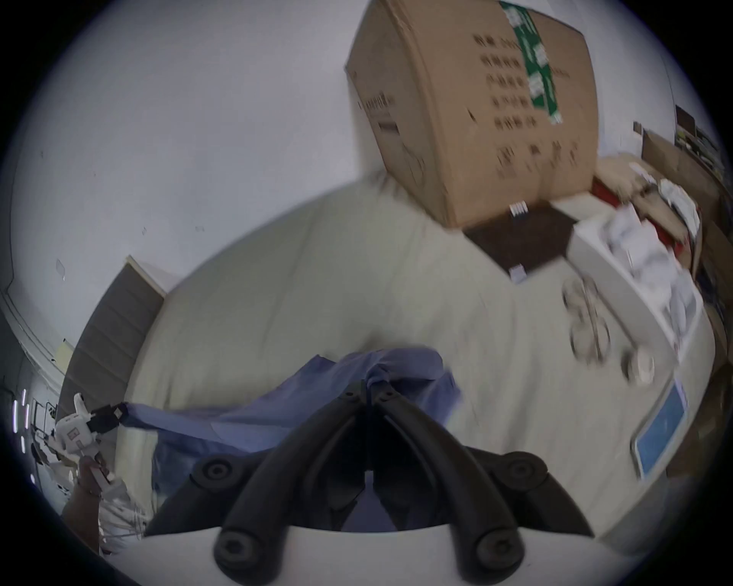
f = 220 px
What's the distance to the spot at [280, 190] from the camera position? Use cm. 83.8cm
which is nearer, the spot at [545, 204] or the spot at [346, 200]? the spot at [545, 204]
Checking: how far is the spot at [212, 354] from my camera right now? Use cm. 42.5cm
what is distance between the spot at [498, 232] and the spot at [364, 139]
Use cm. 69.8cm
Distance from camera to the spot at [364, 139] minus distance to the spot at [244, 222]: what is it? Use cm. -14.7cm
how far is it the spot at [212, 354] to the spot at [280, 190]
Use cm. 73.0cm
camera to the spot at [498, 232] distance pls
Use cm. 37.1cm
